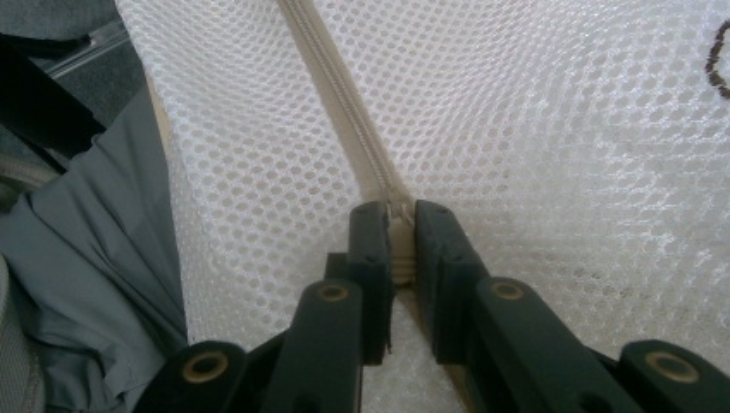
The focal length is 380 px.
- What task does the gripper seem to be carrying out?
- Opening or closing a zipper
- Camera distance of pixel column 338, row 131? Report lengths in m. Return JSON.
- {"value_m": 0.105}
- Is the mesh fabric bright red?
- No, the mesh fabric is white.
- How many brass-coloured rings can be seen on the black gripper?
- Four
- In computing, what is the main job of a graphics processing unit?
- It rapidly performs many calculations in parallel, especially for rendering images.
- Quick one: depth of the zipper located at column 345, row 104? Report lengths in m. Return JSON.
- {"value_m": 0.109}
